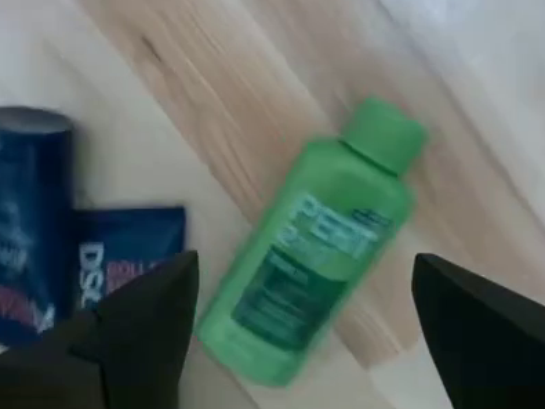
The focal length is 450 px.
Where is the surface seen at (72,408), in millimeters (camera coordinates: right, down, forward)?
(-23, 24, 52)

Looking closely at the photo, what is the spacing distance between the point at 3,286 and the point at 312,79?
0.450 feet

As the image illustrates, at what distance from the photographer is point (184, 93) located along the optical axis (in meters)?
0.154

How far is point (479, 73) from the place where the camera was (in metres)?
0.139

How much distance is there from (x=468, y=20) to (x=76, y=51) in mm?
131

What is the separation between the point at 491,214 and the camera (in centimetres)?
14.8

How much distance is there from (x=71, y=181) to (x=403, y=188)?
114mm

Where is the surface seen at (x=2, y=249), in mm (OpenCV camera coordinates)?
(-95, 16, 155)

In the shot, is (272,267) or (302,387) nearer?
(272,267)

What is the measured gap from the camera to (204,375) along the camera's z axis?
17.9 cm

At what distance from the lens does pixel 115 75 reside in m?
0.156

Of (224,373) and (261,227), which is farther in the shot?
(224,373)

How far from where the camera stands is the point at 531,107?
139mm

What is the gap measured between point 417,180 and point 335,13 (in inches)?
2.37

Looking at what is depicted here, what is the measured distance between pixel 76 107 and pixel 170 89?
0.121 feet

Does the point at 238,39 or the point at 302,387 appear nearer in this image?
the point at 238,39

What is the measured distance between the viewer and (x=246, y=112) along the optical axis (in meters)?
0.152

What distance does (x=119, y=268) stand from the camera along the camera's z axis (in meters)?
0.162

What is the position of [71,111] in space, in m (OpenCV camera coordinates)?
(-0.074, -0.034, 0.161)

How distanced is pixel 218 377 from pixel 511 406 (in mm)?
127

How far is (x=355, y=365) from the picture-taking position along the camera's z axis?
0.554 ft
